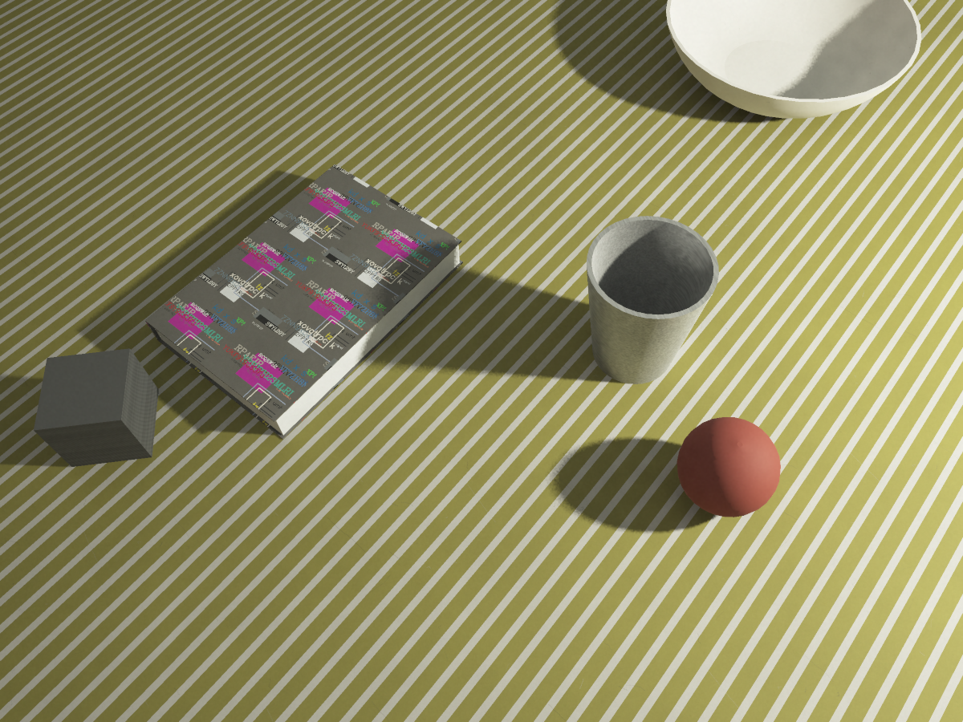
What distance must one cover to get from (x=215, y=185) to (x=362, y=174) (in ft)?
0.372

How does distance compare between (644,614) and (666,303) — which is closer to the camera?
(644,614)

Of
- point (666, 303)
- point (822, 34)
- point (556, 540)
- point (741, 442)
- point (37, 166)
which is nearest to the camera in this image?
point (741, 442)

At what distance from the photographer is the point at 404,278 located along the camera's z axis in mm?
559

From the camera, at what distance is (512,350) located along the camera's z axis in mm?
555

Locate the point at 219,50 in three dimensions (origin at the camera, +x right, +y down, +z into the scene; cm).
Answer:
(-23.0, -27.2, 72.9)

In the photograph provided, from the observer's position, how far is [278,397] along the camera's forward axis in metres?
0.512

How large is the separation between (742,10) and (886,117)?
0.506ft

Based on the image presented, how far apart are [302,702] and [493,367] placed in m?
0.231

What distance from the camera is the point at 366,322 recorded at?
0.540 m

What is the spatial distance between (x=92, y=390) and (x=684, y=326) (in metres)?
0.347

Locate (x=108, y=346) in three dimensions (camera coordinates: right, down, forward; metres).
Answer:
(-0.253, -0.010, 0.565)

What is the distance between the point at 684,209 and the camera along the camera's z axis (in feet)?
2.025

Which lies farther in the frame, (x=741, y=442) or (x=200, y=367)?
(x=200, y=367)

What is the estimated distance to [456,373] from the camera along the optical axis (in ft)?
1.793

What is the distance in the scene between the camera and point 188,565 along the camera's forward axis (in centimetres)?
48.1

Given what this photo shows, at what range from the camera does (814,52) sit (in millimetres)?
701
